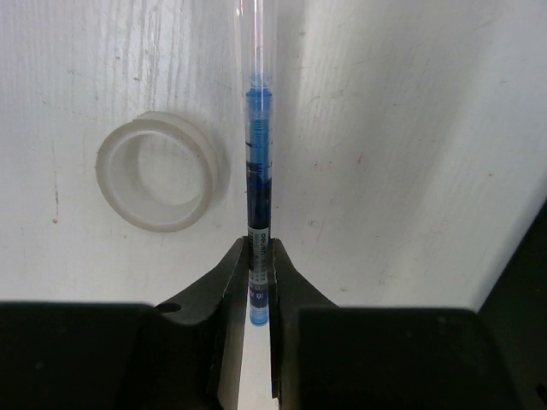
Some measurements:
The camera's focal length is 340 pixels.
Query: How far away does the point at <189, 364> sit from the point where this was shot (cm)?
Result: 5
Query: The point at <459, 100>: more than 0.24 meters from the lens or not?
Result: No.
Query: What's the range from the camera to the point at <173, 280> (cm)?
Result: 19
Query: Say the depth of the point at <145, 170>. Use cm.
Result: 16
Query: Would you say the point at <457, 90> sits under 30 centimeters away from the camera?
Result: Yes.
